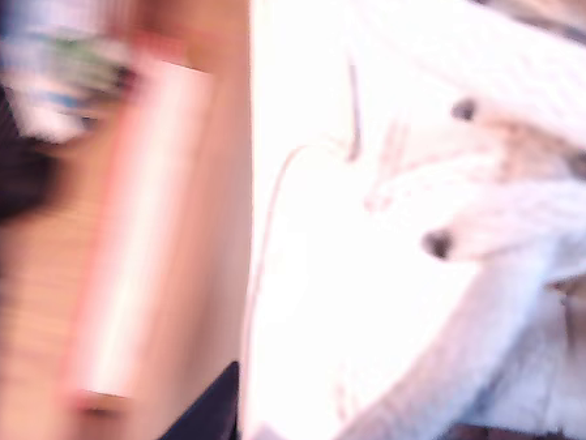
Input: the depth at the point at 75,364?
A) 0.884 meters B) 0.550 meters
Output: B)
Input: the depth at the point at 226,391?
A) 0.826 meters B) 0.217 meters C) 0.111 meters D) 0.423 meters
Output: C)
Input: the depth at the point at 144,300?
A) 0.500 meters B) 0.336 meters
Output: A)
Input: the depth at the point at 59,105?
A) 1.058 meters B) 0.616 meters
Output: B)
